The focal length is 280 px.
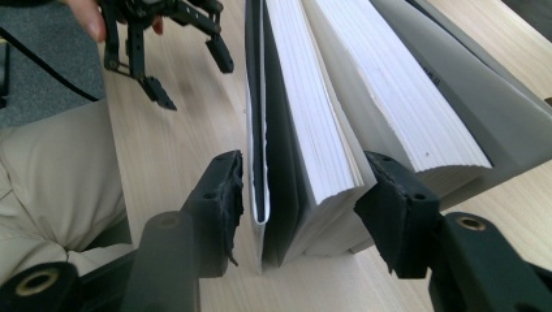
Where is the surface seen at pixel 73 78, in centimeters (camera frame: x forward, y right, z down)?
(116.1, -83.5, -31.9)

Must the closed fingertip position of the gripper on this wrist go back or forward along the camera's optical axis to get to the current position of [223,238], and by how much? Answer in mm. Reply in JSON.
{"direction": "back", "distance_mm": 36}

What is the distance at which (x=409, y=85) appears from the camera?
0.410 ft

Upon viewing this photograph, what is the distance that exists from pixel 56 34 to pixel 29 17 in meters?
0.190

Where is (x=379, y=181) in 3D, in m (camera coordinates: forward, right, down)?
(0.084, 0.031, 0.008)

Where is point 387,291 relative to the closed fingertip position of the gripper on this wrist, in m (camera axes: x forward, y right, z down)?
(0.144, 0.093, 0.118)

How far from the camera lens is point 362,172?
0.287ft

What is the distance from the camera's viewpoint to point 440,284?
6.8 centimetres

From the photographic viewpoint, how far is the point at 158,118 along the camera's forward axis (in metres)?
0.331

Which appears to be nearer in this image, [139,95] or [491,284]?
[491,284]

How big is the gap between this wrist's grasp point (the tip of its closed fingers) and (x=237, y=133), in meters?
0.222

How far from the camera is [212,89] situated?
35.2 centimetres

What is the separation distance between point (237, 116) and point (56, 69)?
1255 mm

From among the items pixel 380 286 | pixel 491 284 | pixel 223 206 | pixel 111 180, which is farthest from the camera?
pixel 111 180

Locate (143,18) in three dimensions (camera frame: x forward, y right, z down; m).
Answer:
(0.254, -0.119, -0.124)

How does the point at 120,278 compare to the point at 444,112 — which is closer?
the point at 120,278

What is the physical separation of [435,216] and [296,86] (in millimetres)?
69

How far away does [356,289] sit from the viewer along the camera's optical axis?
257mm

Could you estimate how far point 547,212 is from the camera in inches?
11.50

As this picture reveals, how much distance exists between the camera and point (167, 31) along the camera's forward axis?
39.5 centimetres

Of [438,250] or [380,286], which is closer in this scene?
[438,250]

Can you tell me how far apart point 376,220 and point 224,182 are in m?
0.048

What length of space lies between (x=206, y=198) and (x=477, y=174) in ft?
0.372

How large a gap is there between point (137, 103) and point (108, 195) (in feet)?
0.478

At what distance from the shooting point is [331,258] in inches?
10.55

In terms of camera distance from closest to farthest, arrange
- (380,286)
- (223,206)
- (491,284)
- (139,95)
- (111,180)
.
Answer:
(491,284), (223,206), (380,286), (139,95), (111,180)

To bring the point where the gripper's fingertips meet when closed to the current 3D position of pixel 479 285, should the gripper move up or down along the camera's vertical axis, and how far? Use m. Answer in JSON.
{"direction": "down", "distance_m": 0.017}
